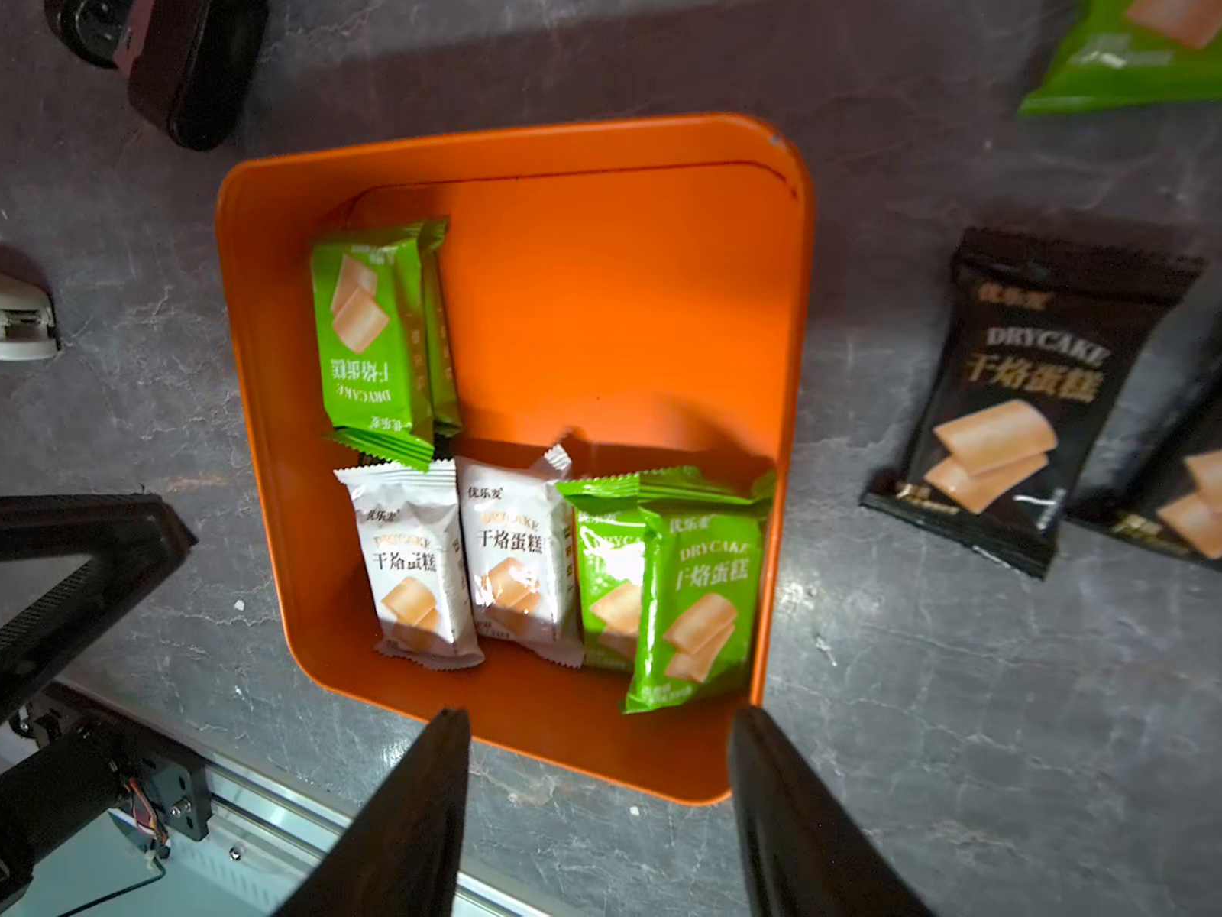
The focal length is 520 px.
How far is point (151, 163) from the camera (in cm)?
25.2
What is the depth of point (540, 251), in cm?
19.5
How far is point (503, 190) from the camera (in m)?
0.194
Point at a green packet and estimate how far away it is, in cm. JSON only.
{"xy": [701, 523], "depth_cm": 16.9}
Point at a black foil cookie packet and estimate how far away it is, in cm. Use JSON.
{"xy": [1057, 307], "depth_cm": 13.7}
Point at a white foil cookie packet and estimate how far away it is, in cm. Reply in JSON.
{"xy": [405, 501], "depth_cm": 21.3}
